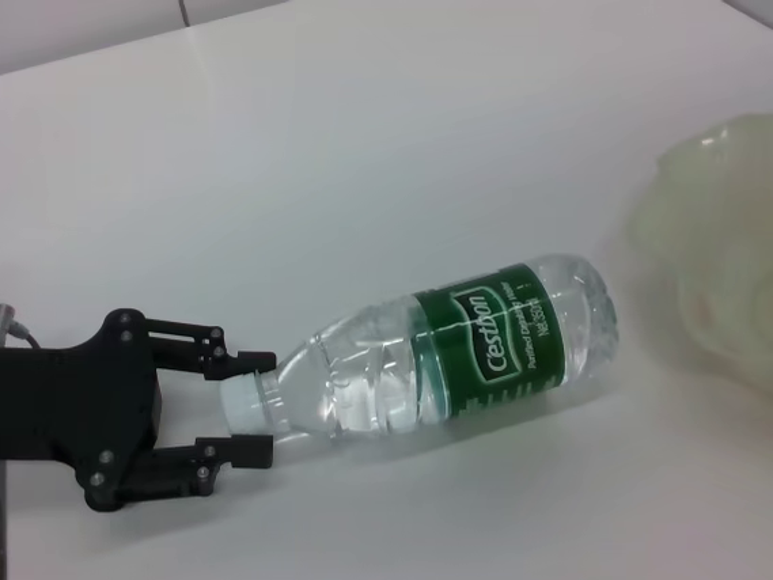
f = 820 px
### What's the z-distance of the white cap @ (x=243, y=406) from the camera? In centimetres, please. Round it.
Around 35 cm.

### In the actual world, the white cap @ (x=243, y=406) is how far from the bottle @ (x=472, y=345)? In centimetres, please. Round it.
Around 10 cm.

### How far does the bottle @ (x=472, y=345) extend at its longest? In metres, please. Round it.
Around 0.17 m.

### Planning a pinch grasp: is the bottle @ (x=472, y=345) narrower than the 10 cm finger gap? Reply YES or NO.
YES.

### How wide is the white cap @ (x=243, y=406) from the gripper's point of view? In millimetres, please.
Around 18 mm.

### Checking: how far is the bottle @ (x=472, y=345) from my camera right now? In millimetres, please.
Around 343 mm.

